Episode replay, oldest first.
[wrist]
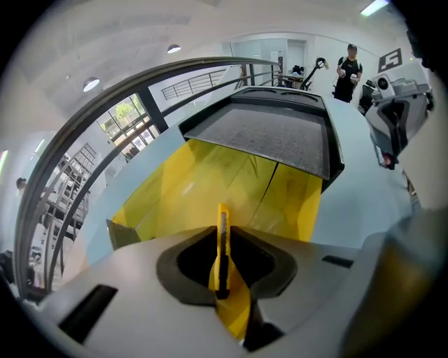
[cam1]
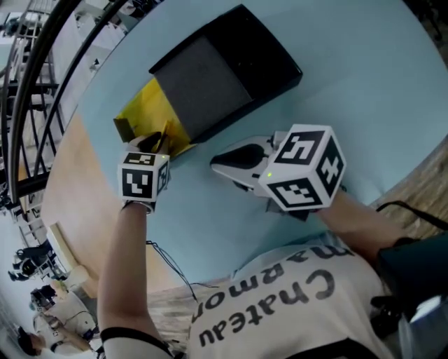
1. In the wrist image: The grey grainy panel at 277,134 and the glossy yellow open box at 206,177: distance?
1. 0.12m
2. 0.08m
1
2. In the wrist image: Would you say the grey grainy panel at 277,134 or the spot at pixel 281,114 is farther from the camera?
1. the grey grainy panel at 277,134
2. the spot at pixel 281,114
2
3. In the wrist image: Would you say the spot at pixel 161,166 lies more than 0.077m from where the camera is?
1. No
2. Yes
2
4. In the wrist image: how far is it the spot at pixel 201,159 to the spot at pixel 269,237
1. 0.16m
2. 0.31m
1
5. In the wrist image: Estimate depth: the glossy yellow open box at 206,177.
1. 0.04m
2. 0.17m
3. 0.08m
2
